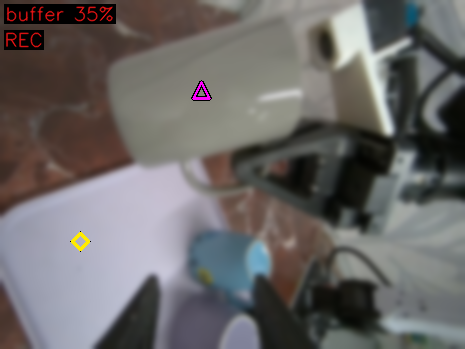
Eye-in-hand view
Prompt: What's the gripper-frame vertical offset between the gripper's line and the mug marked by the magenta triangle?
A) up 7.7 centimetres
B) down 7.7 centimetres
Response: A) up 7.7 centimetres

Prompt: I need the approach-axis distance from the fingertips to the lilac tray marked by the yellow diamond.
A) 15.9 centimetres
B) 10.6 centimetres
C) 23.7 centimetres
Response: B) 10.6 centimetres

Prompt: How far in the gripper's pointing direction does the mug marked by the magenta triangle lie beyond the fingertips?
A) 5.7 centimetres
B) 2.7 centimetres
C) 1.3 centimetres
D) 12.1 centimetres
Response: A) 5.7 centimetres

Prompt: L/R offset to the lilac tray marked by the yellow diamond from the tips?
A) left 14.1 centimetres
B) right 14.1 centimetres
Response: A) left 14.1 centimetres

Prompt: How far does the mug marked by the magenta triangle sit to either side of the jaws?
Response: Left 0.2 centimetres

